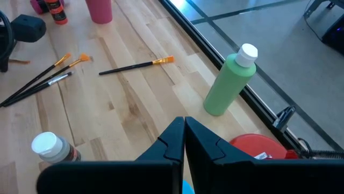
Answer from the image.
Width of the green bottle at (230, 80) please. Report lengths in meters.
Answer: 0.049
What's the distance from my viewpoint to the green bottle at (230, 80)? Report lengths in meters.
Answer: 0.284
